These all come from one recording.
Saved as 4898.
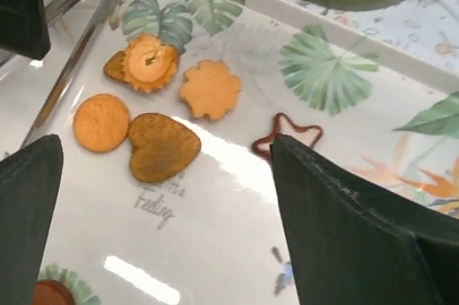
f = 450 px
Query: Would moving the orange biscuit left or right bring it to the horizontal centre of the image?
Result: Right
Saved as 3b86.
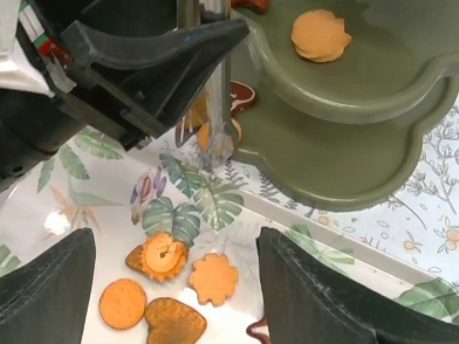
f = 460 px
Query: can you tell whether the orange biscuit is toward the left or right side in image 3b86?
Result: Left
